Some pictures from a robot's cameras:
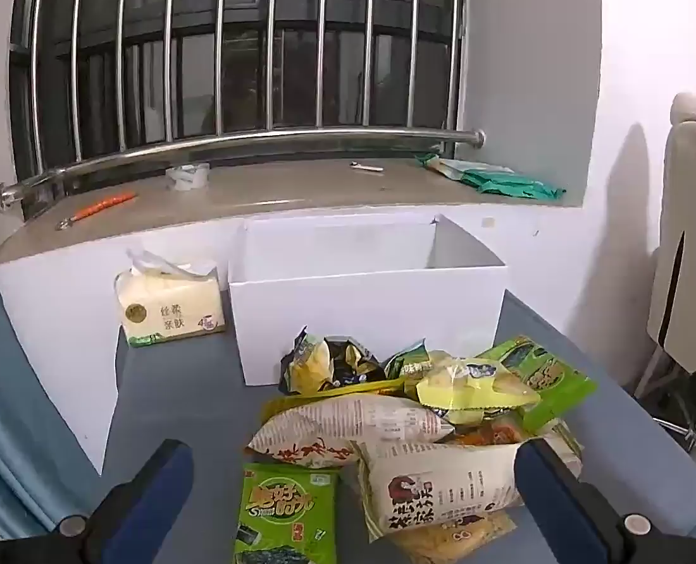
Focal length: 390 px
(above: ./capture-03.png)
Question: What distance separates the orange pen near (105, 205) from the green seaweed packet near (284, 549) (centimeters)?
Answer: 72.9 centimetres.

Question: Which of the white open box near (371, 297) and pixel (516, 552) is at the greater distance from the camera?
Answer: The white open box near (371, 297).

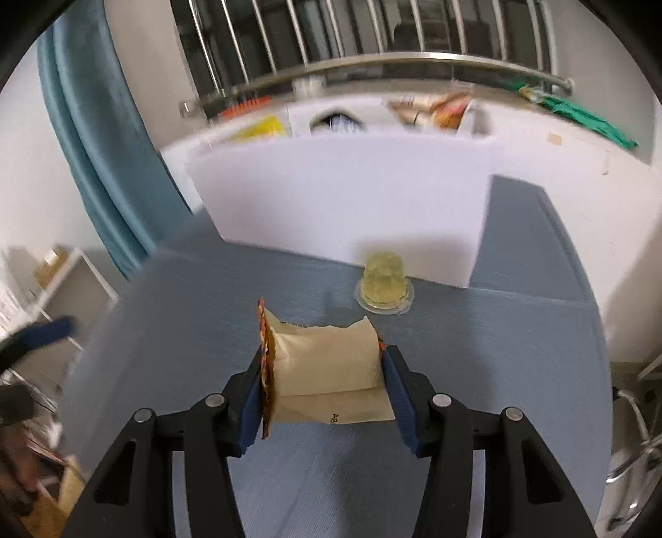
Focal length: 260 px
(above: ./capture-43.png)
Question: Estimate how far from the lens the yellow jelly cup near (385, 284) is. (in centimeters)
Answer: 18.5 centimetres.

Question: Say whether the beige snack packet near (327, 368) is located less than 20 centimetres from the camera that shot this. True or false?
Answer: True.

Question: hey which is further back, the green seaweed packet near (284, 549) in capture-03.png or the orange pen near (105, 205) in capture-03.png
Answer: The orange pen.

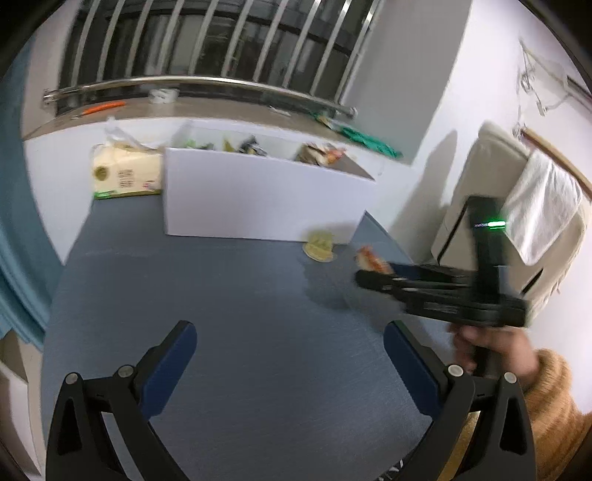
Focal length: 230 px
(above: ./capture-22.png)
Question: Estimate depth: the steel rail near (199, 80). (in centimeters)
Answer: 58.8 centimetres.

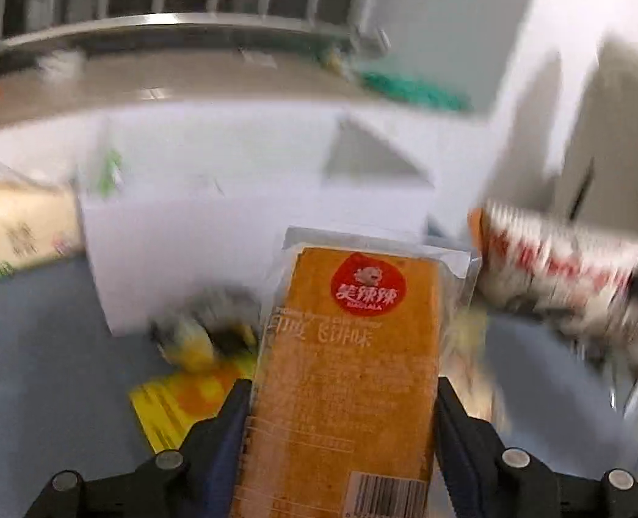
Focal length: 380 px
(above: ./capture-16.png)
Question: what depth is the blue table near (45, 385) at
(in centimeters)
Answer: 21.8 centimetres.

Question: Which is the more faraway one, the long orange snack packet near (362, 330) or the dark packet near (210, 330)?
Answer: The dark packet.

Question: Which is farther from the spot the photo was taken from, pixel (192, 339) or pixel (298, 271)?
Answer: Pixel (192, 339).

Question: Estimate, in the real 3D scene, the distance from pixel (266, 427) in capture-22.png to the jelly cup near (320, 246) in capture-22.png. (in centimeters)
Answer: 24.3 centimetres.

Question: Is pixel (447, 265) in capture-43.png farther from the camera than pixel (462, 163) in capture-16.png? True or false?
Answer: False.

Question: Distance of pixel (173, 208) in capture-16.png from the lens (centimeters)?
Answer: 23.2 centimetres.

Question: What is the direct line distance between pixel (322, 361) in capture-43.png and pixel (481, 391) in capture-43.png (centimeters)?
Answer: 10.6 centimetres.

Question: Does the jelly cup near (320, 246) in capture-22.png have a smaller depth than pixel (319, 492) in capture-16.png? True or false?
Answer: False.

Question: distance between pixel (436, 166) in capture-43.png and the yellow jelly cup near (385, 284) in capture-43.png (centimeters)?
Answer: 9.2 centimetres.

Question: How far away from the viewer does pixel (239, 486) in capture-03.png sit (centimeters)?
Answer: 27.6 centimetres.

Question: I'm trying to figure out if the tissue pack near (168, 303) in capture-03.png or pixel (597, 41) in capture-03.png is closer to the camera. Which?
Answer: The tissue pack near (168, 303) in capture-03.png.

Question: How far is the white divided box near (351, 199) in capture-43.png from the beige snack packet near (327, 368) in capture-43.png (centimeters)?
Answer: 11.9 centimetres.

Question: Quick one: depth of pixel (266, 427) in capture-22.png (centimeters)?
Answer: 14.6 centimetres.

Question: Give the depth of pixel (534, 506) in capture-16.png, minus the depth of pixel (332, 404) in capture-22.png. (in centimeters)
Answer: -12.0 centimetres.

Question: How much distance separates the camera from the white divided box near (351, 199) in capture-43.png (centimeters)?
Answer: 17.3 centimetres.

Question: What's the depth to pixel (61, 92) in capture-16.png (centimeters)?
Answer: 42.9 centimetres.

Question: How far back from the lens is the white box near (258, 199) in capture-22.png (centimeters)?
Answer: 27.3 centimetres.

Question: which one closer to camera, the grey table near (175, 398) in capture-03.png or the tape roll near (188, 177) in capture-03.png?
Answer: The grey table.

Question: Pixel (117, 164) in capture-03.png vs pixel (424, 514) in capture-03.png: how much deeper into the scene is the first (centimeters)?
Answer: 62.2 centimetres.

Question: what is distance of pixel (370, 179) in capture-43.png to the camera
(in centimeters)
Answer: 15.5 centimetres.

